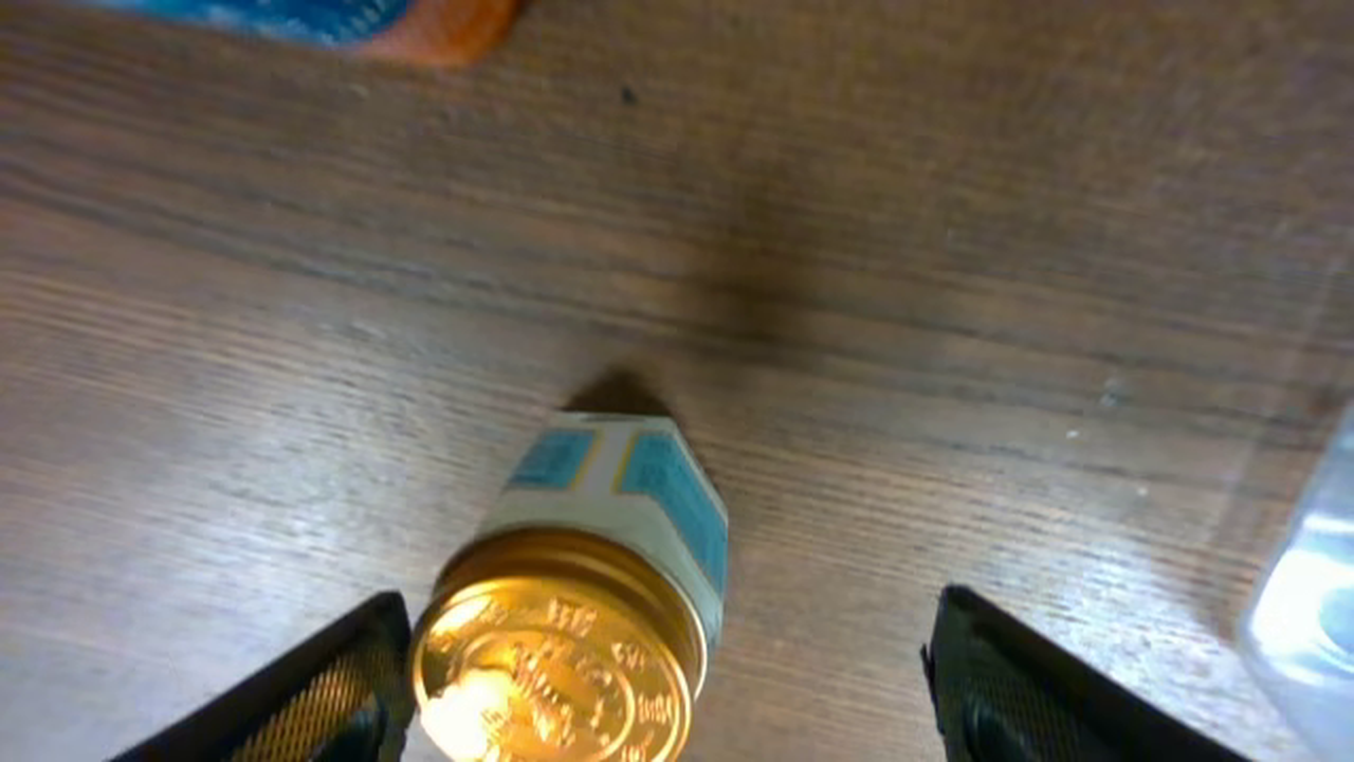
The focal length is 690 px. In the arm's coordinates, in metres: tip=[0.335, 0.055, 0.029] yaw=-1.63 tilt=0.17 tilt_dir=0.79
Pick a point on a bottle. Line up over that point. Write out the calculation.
Bottle: at (434, 32)
Going straight down, the gripper lands at: (672, 626)
Error right in the image ≈ -0.038 m
Error up in the image ≈ 0.078 m
Image right, in the arm's axes = (cos(yaw), sin(yaw)) = (cos(-1.63), sin(-1.63)) = (-0.059, -0.998)
Image up, in the arm's axes = (-sin(yaw), cos(yaw)) = (0.998, -0.059)
Move = error right * image right + error up * image up = -0.038 * (-0.059, -0.998) + 0.078 * (0.998, -0.059) = (0.080, 0.033) m
Goal = tip + move = (0.335, 0.055) + (0.080, 0.033) = (0.415, 0.088) m
Length of the move = sqrt(0.080^2 + 0.033^2) = 0.087 m
Already lined up (within 0.02 m)? 0.087 >= 0.02, so no
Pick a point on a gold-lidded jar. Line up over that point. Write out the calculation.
Gold-lidded jar: at (561, 652)
Going straight down, the gripper lands at: (672, 626)
Error right in the image ≈ -0.013 m
Error up in the image ≈ 0.002 m
Image right, in the arm's axes = (cos(yaw), sin(yaw)) = (cos(-1.63), sin(-1.63)) = (-0.059, -0.998)
Image up, in the arm's axes = (-sin(yaw), cos(yaw)) = (0.998, -0.059)
Move = error right * image right + error up * image up = -0.013 * (-0.059, -0.998) + 0.002 * (0.998, -0.059) = (0.003, 0.013) m
Goal = tip + move = (0.335, 0.055) + (0.003, 0.013) = (0.338, 0.068) m
Length of the move = sqrt(0.003^2 + 0.013^2) = 0.013 m
Already lined up (within 0.02 m)? 0.013 < 0.02, so yes
